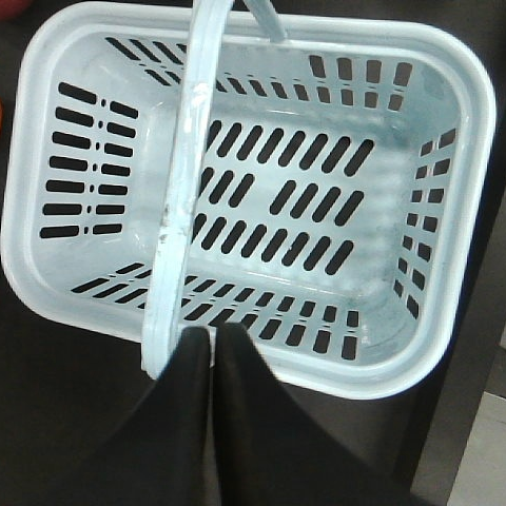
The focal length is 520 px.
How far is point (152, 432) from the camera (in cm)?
7.6
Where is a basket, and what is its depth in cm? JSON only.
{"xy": [284, 187], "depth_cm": 42.7}
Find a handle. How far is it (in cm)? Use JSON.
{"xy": [180, 169], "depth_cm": 15.8}
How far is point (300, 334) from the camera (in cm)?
33.4
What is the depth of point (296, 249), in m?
0.43
